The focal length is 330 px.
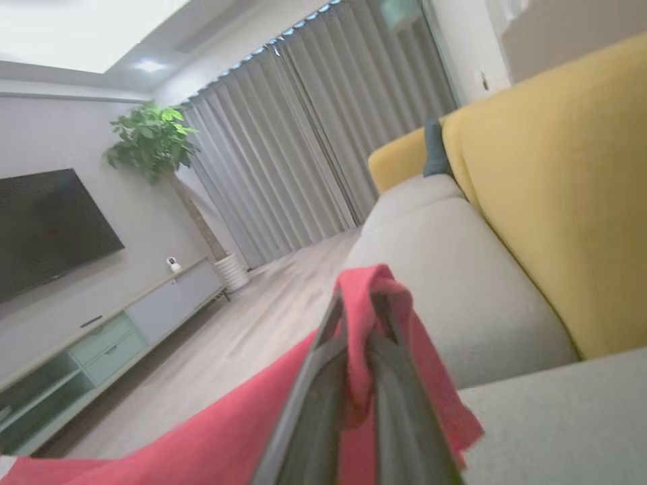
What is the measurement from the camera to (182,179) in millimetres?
4071

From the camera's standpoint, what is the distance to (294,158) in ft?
12.82

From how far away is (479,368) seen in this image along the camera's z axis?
0.53 meters

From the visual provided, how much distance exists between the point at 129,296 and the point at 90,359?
2.798 feet

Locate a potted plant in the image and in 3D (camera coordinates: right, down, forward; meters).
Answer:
(154, 142), at (-1.562, -0.925, 3.311)

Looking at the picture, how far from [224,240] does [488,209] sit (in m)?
3.58

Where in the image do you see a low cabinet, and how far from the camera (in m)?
(93, 349), 2.110 m

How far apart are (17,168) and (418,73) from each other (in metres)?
3.39

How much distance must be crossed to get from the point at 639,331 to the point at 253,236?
13.681 ft

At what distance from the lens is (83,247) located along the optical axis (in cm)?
261.0

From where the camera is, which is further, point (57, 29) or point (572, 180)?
point (57, 29)

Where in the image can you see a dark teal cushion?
[437,151]

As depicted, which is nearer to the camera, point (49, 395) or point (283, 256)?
point (49, 395)

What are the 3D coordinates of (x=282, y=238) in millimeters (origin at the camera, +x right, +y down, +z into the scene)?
(-512, -41, 4246)

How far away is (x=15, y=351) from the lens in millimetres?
2072

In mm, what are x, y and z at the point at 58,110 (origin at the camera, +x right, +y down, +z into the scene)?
(-2191, -1094, 2975)

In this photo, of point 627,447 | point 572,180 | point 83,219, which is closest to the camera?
point 627,447

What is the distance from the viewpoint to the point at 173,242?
350.2 centimetres

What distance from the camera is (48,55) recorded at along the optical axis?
267.3cm

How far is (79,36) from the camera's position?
2665 mm

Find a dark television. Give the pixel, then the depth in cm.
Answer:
(13, 235), 224.3 cm
